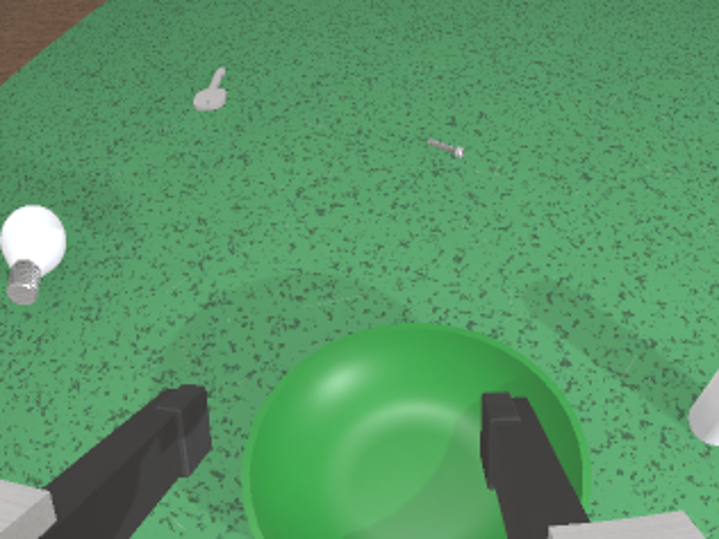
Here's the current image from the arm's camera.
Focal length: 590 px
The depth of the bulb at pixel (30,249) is 10.9 in.
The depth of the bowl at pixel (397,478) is 8.5 in.
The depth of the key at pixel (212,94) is 16.0 in.
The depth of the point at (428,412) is 9.2 in.
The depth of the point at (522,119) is 14.5 in.
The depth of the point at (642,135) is 13.8 in.
